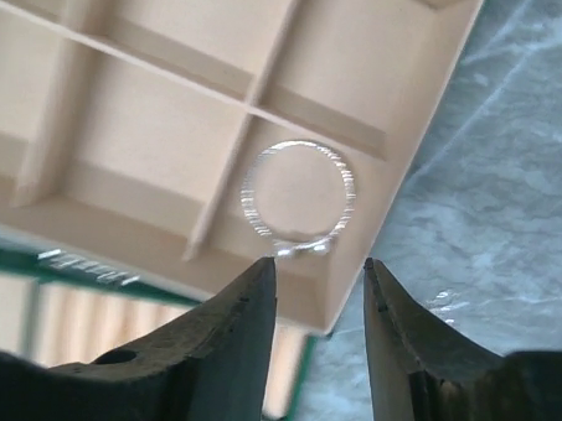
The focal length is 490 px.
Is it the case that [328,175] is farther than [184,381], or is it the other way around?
[328,175]

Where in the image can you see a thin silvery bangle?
(298, 197)

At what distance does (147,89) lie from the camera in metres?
0.25

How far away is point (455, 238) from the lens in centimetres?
27.9

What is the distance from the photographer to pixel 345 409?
313 millimetres

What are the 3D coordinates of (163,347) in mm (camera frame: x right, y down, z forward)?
(-19, 23, 84)

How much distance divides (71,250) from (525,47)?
244 mm

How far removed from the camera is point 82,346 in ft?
0.90

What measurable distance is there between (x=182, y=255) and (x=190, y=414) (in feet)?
0.59

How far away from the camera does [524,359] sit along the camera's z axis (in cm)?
3.2

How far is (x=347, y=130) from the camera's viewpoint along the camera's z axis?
0.838ft

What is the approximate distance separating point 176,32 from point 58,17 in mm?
55

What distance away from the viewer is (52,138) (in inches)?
9.41

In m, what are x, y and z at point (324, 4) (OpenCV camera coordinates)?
(0.021, -0.101, 0.237)

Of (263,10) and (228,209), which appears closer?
(263,10)

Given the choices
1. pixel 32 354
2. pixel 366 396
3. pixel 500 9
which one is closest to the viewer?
pixel 500 9

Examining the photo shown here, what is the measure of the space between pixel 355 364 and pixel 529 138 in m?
0.17

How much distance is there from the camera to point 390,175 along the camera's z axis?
0.22 m
